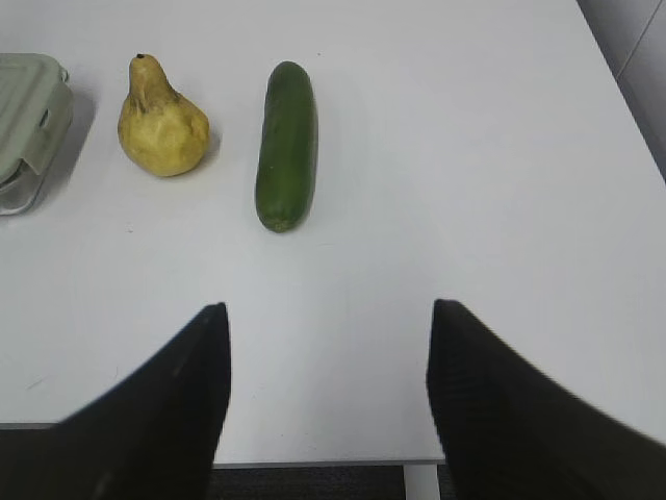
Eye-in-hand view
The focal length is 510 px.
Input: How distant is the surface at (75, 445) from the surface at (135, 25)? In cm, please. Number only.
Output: 55.4
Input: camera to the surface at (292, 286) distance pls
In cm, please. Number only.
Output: 37.3
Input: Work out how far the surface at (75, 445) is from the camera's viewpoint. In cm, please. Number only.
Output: 6.7
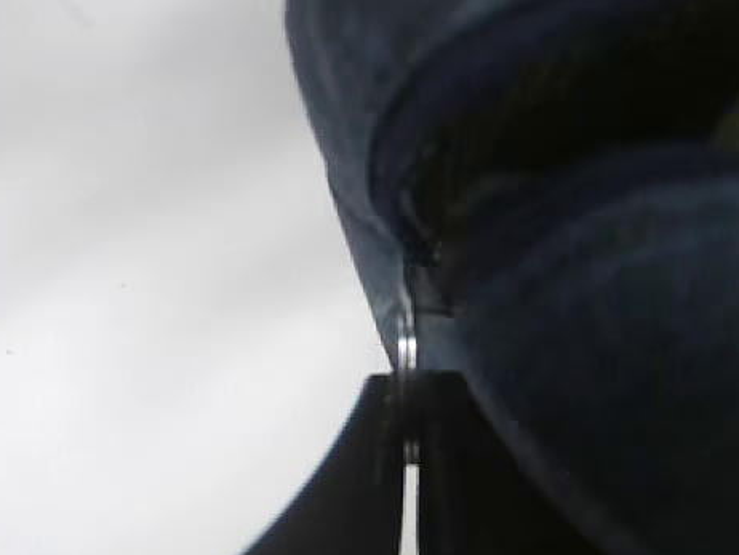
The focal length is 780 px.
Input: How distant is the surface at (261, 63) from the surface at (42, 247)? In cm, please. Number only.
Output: 10.3
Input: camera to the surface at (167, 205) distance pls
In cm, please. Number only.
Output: 27.5
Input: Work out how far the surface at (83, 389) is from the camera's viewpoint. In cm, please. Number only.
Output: 24.4
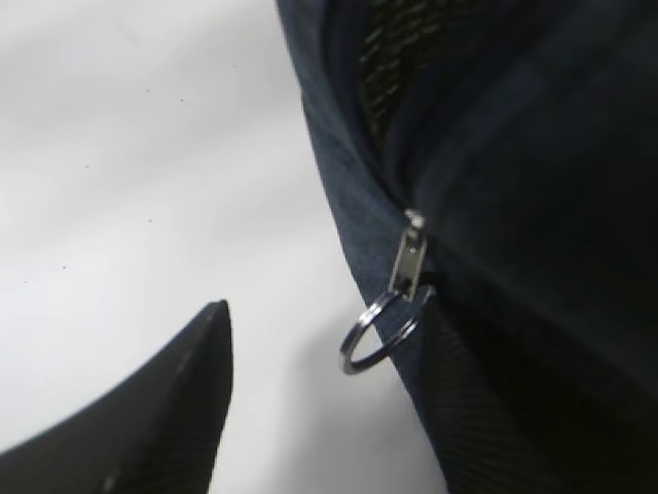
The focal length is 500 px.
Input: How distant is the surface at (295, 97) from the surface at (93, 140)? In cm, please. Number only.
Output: 10.3
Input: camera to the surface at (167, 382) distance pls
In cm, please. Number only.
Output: 8.2
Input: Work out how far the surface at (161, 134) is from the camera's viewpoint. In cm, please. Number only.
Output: 24.8
